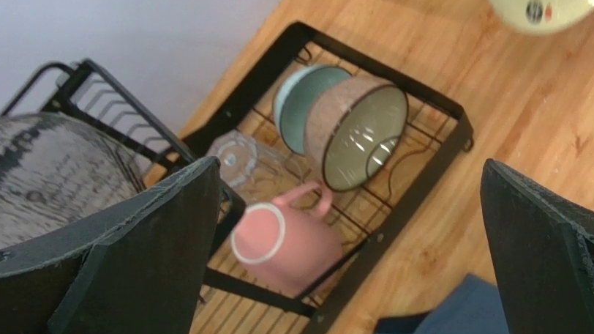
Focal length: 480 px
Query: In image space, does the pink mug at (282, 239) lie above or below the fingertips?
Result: Below
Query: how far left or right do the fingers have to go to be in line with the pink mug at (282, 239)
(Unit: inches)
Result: Left by 2.5 inches
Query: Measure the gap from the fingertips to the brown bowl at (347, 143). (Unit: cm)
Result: 36.9 centimetres
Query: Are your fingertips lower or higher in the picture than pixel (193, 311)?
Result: Higher
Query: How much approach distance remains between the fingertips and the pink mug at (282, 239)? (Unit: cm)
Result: 10.6 centimetres
